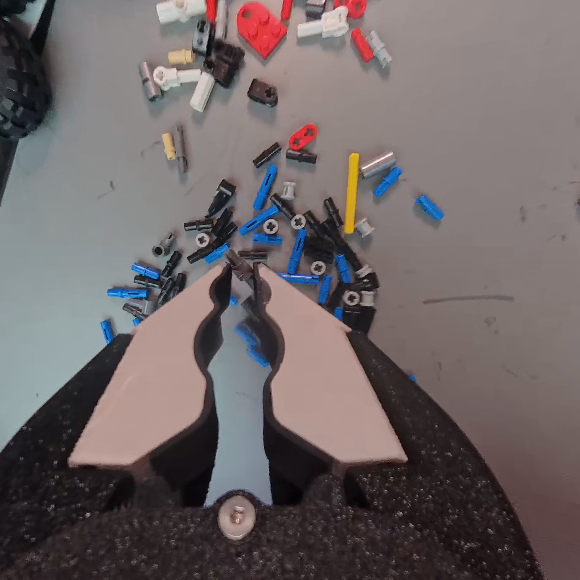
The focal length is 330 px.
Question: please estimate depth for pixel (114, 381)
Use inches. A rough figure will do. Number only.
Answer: 3

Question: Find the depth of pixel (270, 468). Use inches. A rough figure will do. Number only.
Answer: 8

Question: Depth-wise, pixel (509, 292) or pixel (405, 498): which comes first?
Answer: pixel (405, 498)

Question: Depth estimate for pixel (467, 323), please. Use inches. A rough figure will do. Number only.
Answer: 8

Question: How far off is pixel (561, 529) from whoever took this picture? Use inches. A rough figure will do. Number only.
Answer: 8

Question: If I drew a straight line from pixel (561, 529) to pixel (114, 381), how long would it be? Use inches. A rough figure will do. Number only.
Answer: 10

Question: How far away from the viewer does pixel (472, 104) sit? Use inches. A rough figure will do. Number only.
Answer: 7

